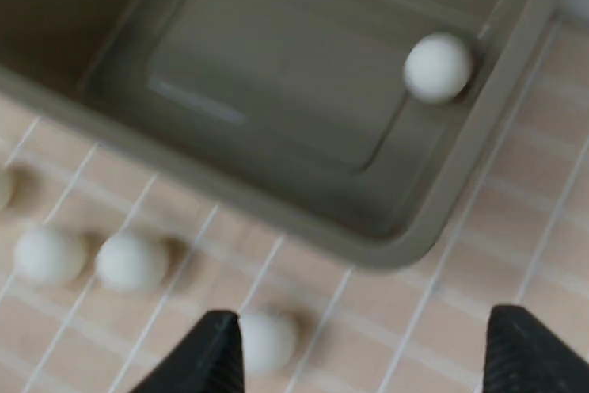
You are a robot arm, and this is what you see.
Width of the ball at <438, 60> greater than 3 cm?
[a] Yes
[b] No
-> a
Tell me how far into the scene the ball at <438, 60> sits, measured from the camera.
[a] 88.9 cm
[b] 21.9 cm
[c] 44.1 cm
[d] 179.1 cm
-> c
